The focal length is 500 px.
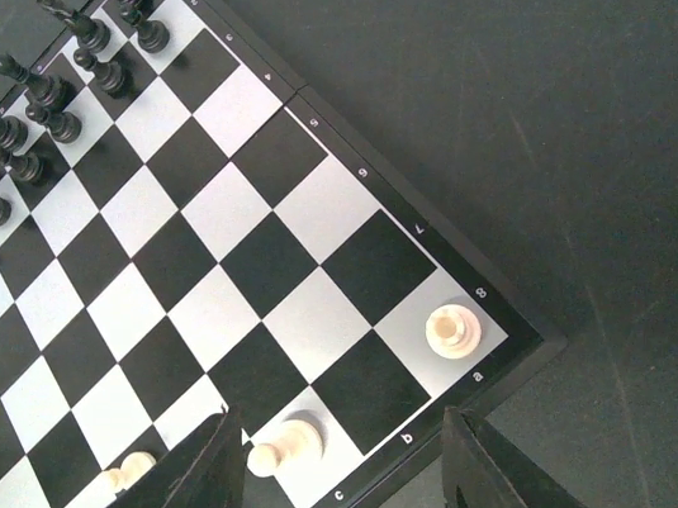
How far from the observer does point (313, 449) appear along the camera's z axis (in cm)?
17.1

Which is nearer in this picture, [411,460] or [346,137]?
[411,460]

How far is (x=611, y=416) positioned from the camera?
163mm

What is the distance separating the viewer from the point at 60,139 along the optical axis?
0.24 m

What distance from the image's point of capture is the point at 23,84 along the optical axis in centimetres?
24.0

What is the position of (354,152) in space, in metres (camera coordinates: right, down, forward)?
(0.006, -0.039, 0.195)

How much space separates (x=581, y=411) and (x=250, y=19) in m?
0.22

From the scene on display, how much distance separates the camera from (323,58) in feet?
0.74

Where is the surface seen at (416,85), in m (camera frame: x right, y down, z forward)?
(0.032, -0.071, 0.210)

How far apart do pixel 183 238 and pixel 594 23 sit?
18.5 centimetres

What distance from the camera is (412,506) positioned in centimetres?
17.6

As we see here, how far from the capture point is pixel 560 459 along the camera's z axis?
165mm

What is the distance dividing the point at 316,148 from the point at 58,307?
0.14m

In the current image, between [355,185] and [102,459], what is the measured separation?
0.15 metres

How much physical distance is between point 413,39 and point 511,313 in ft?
0.41

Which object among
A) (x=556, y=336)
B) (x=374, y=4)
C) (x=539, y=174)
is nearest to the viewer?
(x=556, y=336)

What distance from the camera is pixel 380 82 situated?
0.21 m

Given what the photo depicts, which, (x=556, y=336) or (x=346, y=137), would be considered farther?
(x=346, y=137)

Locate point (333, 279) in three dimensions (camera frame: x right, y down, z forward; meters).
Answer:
(-0.002, 0.010, 0.187)

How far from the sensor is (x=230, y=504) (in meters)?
0.08

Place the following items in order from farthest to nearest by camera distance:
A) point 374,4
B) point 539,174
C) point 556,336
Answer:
1. point 374,4
2. point 539,174
3. point 556,336

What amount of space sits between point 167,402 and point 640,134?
206 mm

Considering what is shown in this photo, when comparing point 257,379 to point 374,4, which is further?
point 374,4
